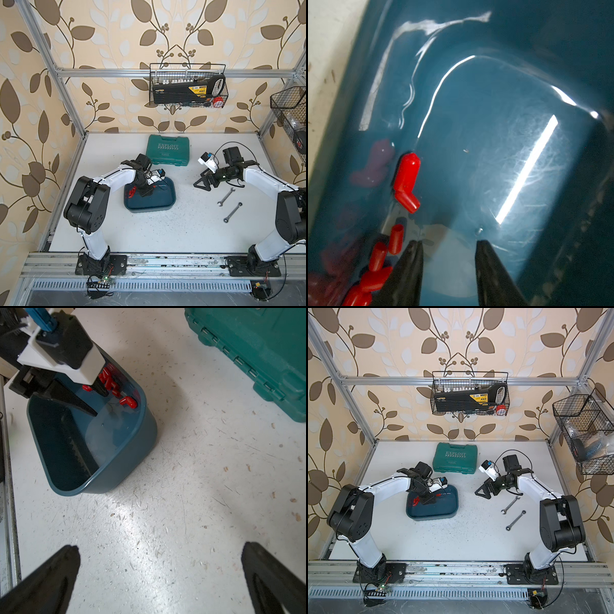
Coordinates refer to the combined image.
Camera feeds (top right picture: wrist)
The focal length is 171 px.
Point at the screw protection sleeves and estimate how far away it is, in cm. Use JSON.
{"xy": [407, 172], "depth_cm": 10.9}
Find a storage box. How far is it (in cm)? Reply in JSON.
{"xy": [497, 127], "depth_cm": 11.0}
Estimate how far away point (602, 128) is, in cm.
11.1
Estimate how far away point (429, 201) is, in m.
0.119
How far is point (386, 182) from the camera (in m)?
0.116
